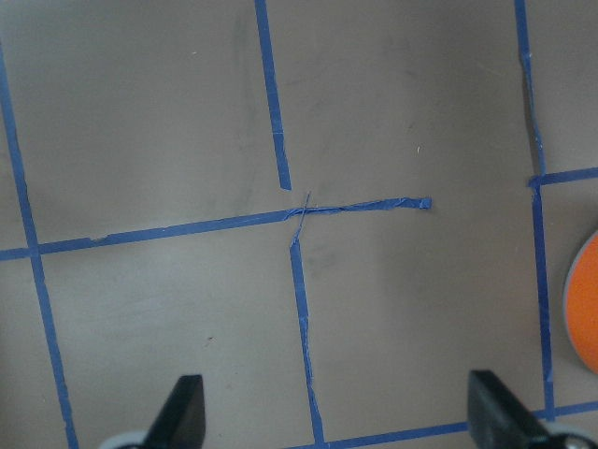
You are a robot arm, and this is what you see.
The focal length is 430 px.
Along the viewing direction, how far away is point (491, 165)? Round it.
The depth is 41 cm.
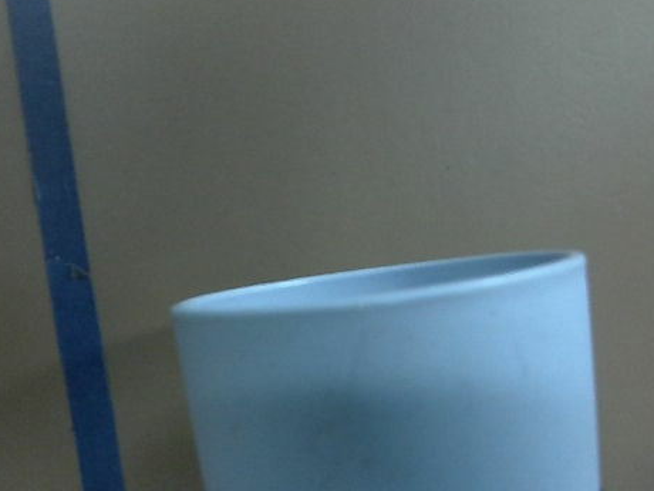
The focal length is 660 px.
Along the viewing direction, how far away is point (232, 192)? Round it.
The depth is 17 cm.
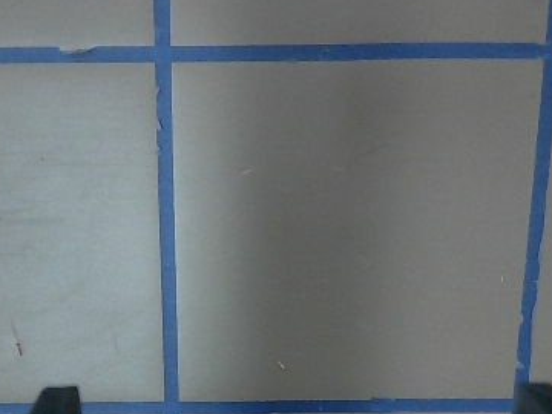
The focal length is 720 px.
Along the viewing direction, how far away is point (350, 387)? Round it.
The depth is 49 cm.
